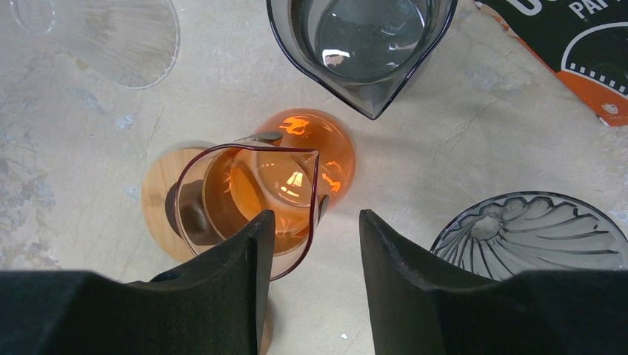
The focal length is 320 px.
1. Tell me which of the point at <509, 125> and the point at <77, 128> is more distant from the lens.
point at <77, 128>
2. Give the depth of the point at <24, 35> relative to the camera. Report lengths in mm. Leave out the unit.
292
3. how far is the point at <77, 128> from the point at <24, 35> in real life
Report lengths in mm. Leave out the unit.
91
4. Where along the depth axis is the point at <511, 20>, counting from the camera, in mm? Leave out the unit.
208
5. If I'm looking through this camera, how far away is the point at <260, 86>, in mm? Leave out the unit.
265
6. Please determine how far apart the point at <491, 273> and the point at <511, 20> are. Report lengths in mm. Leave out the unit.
193
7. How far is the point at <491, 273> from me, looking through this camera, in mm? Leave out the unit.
268
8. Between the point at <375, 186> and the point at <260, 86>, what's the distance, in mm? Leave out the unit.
127
